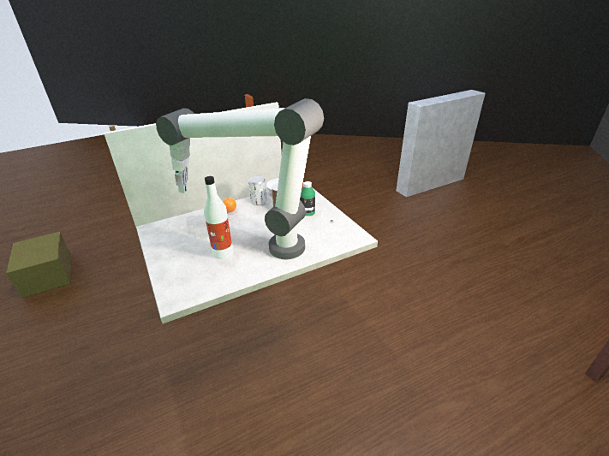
The depth of the bottle at (217, 222) is 1.21 m.
The depth of the can at (258, 190) is 1.57 m.
The depth of the point at (574, 398) is 1.75 m.
The depth of the point at (166, 180) is 1.76 m.
The depth of the point at (355, 279) is 2.46 m.
